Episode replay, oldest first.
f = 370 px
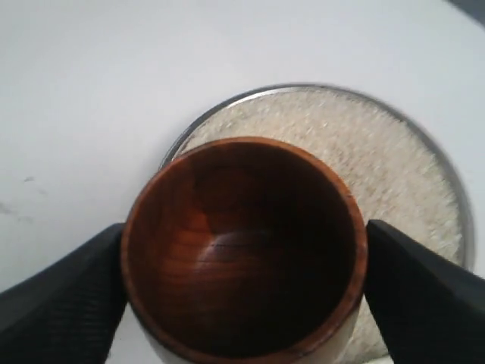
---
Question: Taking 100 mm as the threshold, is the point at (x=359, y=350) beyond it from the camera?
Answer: yes

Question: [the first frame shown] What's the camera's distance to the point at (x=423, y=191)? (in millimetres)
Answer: 281

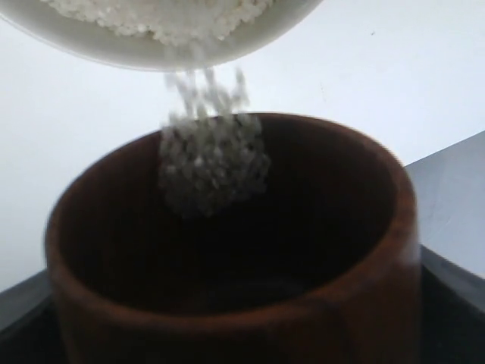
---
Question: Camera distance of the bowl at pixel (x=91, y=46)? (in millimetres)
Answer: 128

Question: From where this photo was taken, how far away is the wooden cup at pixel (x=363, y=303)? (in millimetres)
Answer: 59

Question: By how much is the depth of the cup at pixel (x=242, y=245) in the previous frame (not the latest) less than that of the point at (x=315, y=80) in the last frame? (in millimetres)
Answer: 99

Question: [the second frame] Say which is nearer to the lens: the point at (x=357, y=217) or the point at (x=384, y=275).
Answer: point at (x=384, y=275)

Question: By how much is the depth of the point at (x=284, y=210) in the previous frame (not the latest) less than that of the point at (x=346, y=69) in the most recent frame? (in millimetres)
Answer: 106

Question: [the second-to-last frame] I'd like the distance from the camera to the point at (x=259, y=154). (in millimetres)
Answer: 126

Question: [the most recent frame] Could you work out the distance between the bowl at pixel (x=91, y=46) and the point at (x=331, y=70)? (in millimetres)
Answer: 165

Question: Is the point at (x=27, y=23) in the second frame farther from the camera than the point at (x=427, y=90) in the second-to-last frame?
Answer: no

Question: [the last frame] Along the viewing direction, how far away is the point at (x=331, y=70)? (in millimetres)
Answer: 248

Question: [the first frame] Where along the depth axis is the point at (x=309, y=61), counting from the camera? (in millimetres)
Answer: 415

